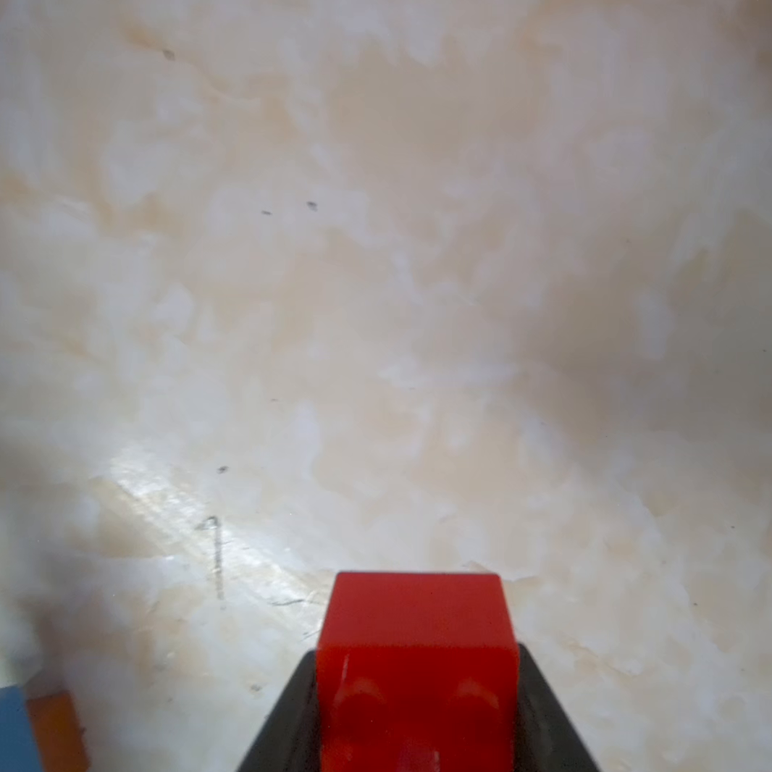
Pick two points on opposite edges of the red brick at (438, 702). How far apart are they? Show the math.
Actual size ~ 3.2 cm
Edges: (319, 701), (516, 704)
Size in pixels = sqrt((516 - 319)**2 + (704 - 701)**2) = 197 px
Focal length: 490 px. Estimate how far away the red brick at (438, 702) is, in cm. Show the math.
Distance from the camera = focal length * actual size / size in pixels = 490 * 3.2 / 197 = 8.0 cm
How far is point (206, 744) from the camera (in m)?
0.20
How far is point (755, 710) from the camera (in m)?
0.19
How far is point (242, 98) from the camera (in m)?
0.18
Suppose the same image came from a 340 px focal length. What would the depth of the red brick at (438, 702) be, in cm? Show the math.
Distance from the camera = focal length * actual size / size in pixels = 340 * 3.2 / 197 = 5.5 cm
